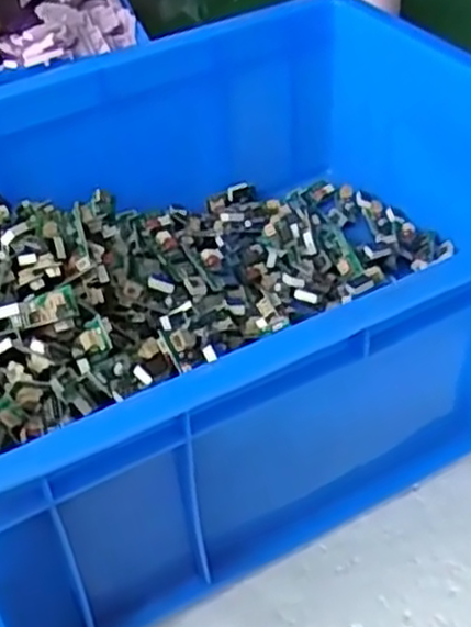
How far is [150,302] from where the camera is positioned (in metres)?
0.406

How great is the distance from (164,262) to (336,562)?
17.0cm

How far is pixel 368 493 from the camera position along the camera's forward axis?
38.4 cm

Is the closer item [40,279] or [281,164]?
[40,279]

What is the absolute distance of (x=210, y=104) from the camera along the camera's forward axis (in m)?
0.511

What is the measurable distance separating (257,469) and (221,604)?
0.068 meters

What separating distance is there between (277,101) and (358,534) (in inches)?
11.11

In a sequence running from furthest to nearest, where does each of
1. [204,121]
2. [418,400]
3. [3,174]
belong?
[204,121]
[3,174]
[418,400]

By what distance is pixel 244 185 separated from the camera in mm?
546

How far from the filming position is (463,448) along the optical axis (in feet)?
1.299

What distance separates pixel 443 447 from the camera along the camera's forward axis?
39.2 cm

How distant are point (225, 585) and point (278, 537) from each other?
3.1cm

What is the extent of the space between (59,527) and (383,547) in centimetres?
15.6

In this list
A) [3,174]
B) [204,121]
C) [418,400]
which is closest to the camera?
[418,400]

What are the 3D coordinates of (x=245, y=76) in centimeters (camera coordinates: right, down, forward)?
(0.6, -14.5, 50.7)

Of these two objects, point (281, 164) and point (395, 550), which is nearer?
point (395, 550)

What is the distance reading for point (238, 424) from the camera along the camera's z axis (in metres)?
0.301

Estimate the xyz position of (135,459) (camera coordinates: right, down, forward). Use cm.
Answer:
(-3.4, 5.0, 28.4)

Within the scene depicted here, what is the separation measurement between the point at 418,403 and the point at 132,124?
0.244 metres

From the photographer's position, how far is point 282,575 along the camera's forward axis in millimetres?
364

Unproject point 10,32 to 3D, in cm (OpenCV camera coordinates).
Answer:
(-17.9, -22.3, 65.0)

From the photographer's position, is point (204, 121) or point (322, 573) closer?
point (322, 573)

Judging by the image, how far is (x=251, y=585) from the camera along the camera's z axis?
1.185 feet
